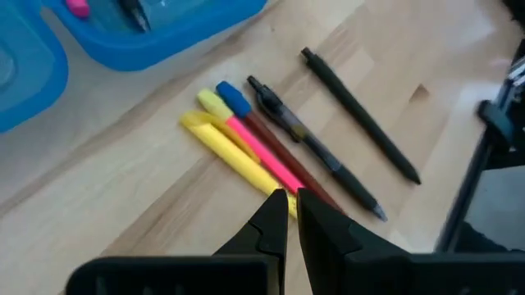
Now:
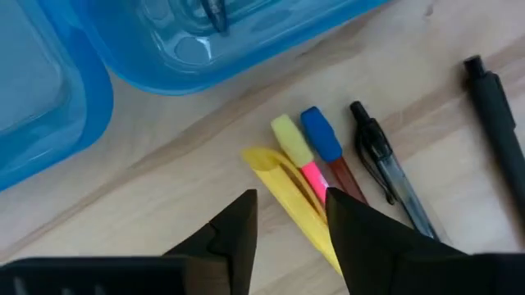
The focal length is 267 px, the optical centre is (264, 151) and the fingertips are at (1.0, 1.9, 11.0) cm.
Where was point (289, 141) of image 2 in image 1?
[213, 103]
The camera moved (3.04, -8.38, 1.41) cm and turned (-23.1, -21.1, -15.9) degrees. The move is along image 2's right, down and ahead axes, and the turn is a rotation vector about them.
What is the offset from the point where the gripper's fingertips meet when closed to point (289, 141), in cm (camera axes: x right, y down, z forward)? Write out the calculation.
Same point in image 1: (213, 103)
Lens distortion: small
With the camera's turn undone = (213, 103) rotated by (23.1, 21.1, 15.9) degrees = (348, -25)
Parallax in y = -25 - 141 = -166 px
Pixels from centre = -25 - 151 = -176 px
Depth = (focal length × move down - pixels from centre × move ahead) / parallax = (267 × (-8.38) - (-176) × 1.41) / (-166) = (-2237.46 - (-248.16)) / (-166) = -1989.3 / (-166) = 12.0 cm
Right of the camera = (x - centre x) × depth / focal length = (289 - 264) × 12.0 / 267 = 1.1 cm
Down from the camera = (y - centre y) × depth / focal length = (141 - 151) × 12.0 / 267 = -0.4 cm
Offset = (right, down, depth) - fingertips = (1.1, -0.4, 12.0) - (1.0, 1.9, 11.0) = (0.1, -2.3, 1.0) cm
Would the fingertips close on that exact spot? no
